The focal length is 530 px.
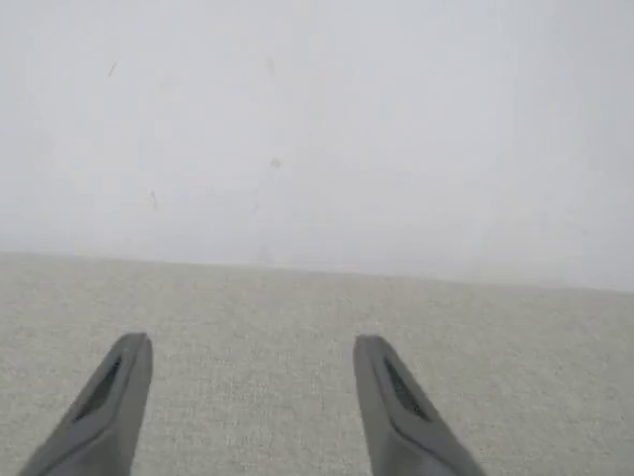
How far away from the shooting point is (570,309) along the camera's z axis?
0.410 m

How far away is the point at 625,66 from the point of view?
19.17 inches

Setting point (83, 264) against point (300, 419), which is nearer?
point (300, 419)

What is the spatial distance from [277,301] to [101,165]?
0.269 m

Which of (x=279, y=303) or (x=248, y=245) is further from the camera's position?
(x=248, y=245)

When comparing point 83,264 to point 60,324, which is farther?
point 83,264

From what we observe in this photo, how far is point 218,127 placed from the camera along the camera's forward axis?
50.4 cm

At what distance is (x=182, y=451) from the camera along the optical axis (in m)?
0.233

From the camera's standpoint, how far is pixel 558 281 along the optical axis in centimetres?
59.8

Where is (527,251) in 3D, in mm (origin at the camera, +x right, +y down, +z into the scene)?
(217, 16, 579)

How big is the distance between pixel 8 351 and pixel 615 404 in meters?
0.348

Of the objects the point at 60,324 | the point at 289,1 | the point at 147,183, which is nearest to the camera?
the point at 60,324

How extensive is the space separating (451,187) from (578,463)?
0.319 meters

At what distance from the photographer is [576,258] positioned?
1.916 ft

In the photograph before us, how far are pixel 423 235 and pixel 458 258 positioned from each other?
0.047m

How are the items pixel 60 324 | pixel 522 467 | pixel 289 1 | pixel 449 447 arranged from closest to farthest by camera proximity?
pixel 449 447
pixel 522 467
pixel 60 324
pixel 289 1

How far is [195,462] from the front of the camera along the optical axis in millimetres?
228

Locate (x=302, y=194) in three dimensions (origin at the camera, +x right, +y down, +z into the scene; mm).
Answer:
(-17, -43, 539)

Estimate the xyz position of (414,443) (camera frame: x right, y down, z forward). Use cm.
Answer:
(1.4, 3.1, 7.9)

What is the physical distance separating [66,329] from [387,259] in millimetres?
356

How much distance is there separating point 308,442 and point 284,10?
1.167ft

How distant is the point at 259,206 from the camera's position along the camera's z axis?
546mm

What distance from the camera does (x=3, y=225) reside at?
0.551m
